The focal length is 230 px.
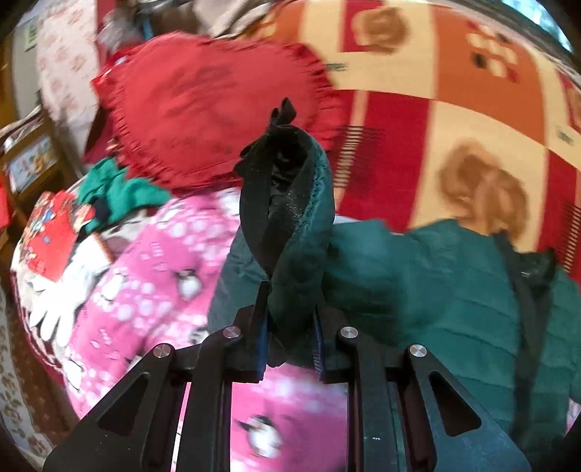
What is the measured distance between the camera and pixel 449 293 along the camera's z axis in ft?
0.731

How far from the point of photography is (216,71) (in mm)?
297

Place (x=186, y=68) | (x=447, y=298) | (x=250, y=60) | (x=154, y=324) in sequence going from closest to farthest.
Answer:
(x=447, y=298), (x=154, y=324), (x=186, y=68), (x=250, y=60)

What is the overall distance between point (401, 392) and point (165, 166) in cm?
37.4

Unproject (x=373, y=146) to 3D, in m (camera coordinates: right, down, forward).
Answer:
(0.143, -0.154, 0.353)

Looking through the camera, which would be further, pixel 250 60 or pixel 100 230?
pixel 250 60

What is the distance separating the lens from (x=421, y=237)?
0.271 meters

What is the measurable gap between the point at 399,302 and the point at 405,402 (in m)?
0.170

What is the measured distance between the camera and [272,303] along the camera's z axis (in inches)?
3.53

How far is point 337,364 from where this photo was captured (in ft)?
0.215

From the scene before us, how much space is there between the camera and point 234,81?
12.14 inches

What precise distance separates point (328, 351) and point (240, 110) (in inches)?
14.05

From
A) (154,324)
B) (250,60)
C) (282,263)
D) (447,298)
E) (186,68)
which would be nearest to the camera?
(282,263)

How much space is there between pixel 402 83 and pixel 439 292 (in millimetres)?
346

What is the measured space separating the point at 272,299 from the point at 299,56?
46.1 cm

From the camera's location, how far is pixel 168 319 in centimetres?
26.0

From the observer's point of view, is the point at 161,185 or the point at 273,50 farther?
the point at 273,50

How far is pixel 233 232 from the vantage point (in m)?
0.341

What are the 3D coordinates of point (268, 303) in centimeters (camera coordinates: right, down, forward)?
(-0.9, 2.8, 9.2)

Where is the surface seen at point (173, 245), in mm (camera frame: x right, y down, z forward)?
(-162, 14, 287)

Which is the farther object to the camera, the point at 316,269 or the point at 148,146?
the point at 148,146

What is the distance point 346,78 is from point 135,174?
16.25 inches

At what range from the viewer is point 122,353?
201 millimetres
